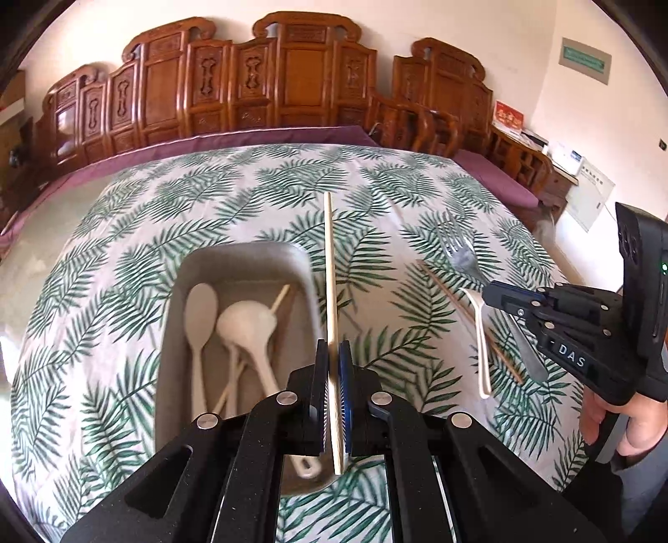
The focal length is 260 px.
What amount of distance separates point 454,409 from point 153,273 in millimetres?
362

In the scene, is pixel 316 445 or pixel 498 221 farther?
pixel 498 221

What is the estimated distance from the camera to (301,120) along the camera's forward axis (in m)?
1.035

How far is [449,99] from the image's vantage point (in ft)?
3.473

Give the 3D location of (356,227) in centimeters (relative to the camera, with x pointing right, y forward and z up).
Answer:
(3.2, 35.7, 8.0)

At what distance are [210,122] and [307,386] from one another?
50.93 inches

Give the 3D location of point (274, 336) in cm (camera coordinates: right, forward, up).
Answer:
(-5.5, 22.8, -4.8)

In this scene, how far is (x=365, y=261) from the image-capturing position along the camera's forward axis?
0.313 meters

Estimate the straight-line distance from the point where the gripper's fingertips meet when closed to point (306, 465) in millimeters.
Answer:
101

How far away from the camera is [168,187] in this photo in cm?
39.6

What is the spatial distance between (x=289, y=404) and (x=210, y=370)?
157 mm

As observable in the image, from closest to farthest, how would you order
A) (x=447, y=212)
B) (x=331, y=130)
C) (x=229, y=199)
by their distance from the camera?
(x=229, y=199)
(x=447, y=212)
(x=331, y=130)

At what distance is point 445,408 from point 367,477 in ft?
0.310

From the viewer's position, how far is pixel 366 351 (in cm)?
23.3

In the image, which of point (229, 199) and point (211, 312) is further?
point (229, 199)

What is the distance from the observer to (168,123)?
0.862 m

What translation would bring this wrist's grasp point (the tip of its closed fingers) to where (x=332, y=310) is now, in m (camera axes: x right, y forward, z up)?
(-0.001, 0.007, 0.021)

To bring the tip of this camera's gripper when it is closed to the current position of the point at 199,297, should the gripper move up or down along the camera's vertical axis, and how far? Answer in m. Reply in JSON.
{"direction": "up", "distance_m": 0.023}

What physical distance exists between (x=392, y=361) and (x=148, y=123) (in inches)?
55.98

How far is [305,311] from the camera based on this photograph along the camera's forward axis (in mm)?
252

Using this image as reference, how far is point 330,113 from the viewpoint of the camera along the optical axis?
1.042m

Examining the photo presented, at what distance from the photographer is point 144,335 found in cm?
20.7

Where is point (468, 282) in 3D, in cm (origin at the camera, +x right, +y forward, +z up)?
(18.2, 31.3, 0.2)

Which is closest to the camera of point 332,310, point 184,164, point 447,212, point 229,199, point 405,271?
point 332,310

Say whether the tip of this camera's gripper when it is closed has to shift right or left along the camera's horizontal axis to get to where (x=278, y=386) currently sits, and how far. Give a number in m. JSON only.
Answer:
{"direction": "left", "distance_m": 0.045}

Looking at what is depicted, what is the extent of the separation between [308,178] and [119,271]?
0.354 metres

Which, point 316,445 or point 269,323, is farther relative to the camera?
point 269,323
